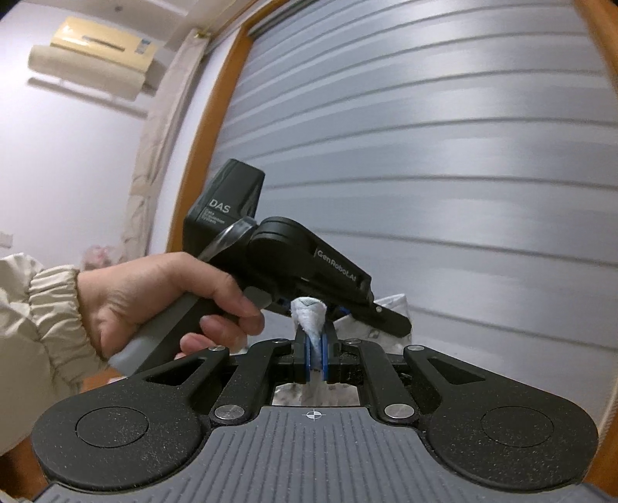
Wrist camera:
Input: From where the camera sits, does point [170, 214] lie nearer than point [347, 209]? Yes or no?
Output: no
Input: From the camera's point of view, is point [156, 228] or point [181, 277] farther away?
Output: point [156, 228]
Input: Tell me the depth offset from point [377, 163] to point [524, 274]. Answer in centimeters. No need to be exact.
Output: approx. -23 cm
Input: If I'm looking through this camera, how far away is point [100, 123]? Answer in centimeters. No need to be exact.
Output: approx. 116 cm
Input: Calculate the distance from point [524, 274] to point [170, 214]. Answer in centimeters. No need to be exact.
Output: approx. 123 cm
